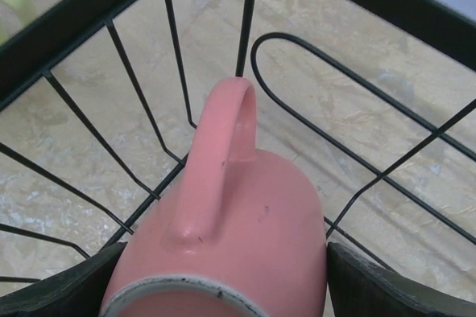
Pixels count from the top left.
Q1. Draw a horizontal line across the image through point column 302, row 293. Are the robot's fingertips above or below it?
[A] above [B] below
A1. [A] above

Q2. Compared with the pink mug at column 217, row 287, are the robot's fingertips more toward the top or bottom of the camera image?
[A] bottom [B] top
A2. [B] top

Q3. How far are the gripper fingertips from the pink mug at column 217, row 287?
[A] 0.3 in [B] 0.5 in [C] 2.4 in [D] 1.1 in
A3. [C] 2.4 in

